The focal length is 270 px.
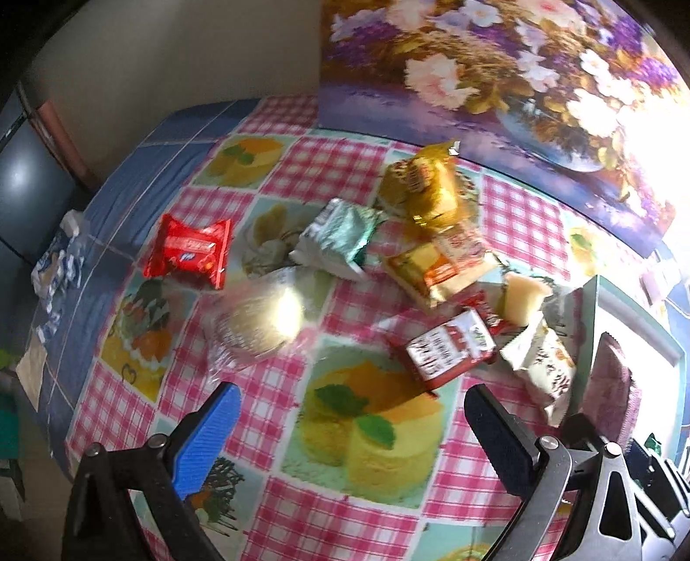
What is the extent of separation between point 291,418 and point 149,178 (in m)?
0.42

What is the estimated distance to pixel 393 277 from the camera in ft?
0.71

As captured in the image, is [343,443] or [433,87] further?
[433,87]

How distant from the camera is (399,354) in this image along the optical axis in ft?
0.60

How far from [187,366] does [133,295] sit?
0.12 m

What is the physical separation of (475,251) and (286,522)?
26.4cm

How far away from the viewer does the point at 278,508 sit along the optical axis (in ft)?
0.48

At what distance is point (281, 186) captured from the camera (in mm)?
286

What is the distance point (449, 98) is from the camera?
25.1cm

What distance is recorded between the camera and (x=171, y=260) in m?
0.20

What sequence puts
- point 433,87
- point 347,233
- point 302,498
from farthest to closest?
point 433,87
point 347,233
point 302,498

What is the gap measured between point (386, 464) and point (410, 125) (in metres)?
0.37

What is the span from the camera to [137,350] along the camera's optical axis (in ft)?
0.68

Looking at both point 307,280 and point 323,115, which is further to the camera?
point 323,115

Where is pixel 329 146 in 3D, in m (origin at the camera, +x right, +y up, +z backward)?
(-0.021, 0.175, -0.317)

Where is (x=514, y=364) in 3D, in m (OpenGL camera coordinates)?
(0.137, -0.065, -0.177)

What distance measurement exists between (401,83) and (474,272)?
0.808 ft

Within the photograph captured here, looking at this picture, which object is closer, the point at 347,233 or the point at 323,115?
the point at 347,233

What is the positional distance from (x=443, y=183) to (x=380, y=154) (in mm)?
115

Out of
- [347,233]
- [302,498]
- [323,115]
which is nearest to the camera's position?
[302,498]

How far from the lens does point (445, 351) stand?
0.18 m

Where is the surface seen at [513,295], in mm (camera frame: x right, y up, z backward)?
(141, -10, -193)

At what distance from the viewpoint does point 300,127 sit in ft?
1.15
